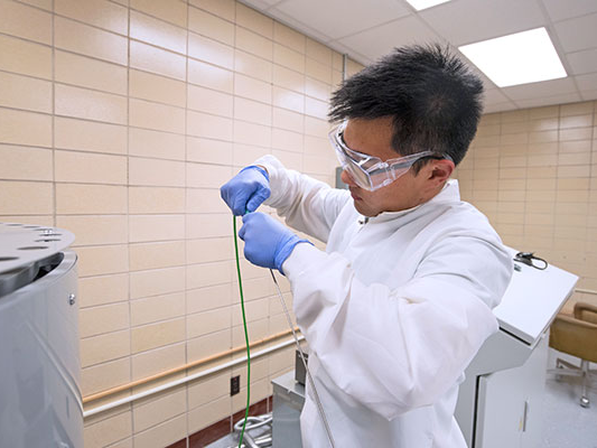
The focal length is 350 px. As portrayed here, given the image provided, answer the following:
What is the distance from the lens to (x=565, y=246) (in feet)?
13.0

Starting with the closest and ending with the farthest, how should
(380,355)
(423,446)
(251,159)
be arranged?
1. (380,355)
2. (423,446)
3. (251,159)

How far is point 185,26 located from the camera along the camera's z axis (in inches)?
73.8

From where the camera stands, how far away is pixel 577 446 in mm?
2198

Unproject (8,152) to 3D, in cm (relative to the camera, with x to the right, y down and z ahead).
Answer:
(-115, -28, 138)

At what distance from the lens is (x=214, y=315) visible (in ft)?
6.97

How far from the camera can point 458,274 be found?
0.66m

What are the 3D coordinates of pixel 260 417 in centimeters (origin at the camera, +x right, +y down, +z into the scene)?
(-25, 125, 226)

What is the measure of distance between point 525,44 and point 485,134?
2081mm

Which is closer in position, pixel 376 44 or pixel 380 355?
pixel 380 355

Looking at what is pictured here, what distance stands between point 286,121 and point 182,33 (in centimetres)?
87

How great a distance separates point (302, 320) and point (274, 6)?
2.15m

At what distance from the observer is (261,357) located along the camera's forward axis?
94.8 inches

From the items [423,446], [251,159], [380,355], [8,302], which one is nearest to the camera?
[8,302]

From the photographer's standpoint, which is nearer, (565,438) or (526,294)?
(526,294)

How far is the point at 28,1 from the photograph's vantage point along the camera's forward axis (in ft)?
4.57

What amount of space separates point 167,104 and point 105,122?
1.11 feet

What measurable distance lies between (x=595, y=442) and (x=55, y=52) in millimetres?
3654

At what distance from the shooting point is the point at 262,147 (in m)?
2.33

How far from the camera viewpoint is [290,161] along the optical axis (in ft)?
8.35

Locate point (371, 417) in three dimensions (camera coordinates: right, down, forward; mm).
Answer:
(165, 438, 795)

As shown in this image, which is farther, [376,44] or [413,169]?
[376,44]

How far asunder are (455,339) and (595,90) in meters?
4.19
